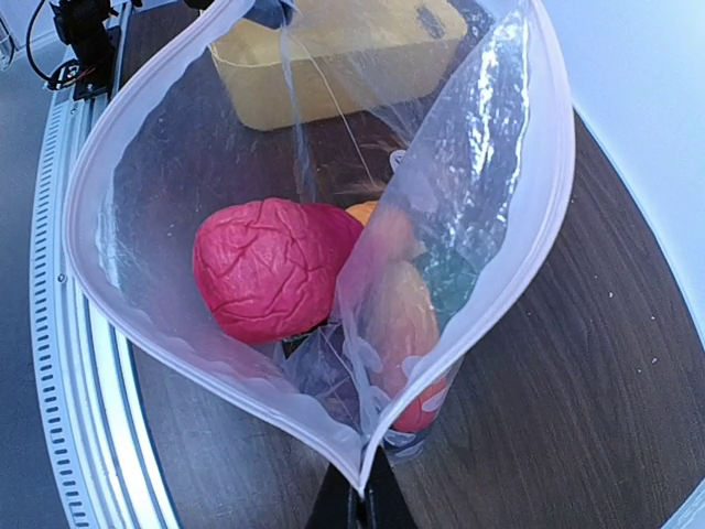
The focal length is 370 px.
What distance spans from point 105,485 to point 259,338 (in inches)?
11.48

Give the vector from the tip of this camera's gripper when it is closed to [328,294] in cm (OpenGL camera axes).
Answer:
(-1.4, 4.1, -6.8)

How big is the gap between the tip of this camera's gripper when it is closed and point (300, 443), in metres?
0.243

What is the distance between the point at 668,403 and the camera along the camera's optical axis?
350 mm

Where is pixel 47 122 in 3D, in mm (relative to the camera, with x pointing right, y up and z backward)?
(-474, 213, -405)

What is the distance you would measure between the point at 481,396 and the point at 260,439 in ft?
0.699

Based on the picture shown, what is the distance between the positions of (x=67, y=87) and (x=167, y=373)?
0.503 meters

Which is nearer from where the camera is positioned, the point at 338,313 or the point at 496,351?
the point at 338,313

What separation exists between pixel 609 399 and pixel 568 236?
209 millimetres

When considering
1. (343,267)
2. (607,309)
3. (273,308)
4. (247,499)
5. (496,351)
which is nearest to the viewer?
(273,308)

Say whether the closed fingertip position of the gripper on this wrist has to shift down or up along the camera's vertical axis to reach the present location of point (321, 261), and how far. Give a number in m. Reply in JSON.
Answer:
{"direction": "up", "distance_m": 0.055}

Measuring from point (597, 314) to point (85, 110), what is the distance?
75.1cm

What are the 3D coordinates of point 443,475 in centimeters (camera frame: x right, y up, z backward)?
(8.0, -19.9, -30.4)

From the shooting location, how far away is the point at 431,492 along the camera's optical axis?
0.297 meters

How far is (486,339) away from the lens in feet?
1.183

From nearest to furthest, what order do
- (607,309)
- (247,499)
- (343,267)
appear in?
(343,267) → (247,499) → (607,309)

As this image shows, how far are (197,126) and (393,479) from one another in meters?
0.457

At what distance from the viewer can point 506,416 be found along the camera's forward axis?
332 mm

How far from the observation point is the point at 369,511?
2.54 inches

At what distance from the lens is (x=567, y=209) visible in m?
0.440

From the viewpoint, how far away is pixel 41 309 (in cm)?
31.0

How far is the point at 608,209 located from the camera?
0.453 metres

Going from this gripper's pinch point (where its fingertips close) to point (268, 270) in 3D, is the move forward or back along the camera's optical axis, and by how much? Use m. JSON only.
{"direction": "forward", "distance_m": 0.052}

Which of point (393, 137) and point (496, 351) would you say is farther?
point (393, 137)

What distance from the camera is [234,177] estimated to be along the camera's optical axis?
0.398m

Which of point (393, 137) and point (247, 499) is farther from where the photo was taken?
point (393, 137)

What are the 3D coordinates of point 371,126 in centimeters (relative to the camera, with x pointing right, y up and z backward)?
(1.7, 17.0, -44.8)
